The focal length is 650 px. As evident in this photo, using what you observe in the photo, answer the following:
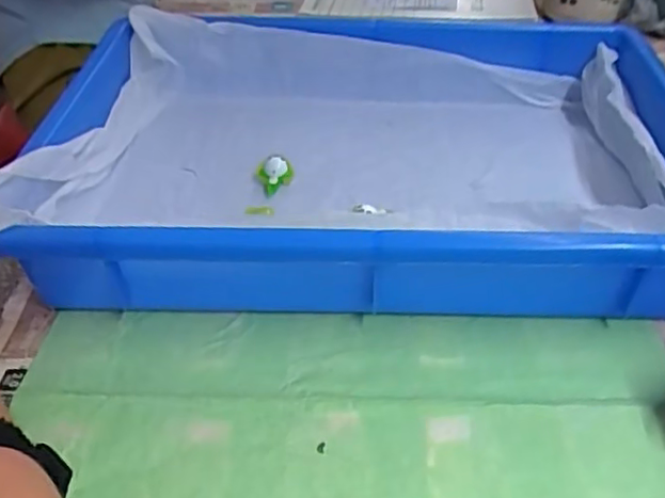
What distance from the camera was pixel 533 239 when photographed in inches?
10.77

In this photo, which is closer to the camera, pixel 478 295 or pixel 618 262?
pixel 618 262

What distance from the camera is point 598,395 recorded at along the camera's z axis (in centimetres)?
28.2

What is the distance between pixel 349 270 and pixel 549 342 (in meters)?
0.103

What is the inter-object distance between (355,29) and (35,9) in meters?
0.660

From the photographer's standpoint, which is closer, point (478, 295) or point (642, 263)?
point (642, 263)

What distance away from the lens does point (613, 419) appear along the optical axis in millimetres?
273

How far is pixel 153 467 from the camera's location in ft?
0.865

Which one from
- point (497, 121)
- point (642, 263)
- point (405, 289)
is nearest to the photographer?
point (642, 263)

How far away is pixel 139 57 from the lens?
0.479 meters

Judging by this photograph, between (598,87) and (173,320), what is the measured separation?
1.014 feet

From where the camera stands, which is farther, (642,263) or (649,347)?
(649,347)

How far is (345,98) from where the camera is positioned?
0.481m

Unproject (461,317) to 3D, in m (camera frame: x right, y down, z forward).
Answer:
(0.065, 0.034, 0.322)

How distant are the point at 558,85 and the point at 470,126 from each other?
0.228 feet

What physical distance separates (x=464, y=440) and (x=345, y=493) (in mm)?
54

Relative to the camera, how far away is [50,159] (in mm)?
344

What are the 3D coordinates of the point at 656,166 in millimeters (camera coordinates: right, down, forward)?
(170, -43, 334)

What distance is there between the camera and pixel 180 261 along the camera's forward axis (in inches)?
11.39

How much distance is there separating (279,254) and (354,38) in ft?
0.779

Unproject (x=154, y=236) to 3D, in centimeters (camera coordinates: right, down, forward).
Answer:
(-7.6, -0.5, 28.1)

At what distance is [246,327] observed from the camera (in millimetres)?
325

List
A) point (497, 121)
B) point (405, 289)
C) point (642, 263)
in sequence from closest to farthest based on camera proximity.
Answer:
point (642, 263) → point (405, 289) → point (497, 121)
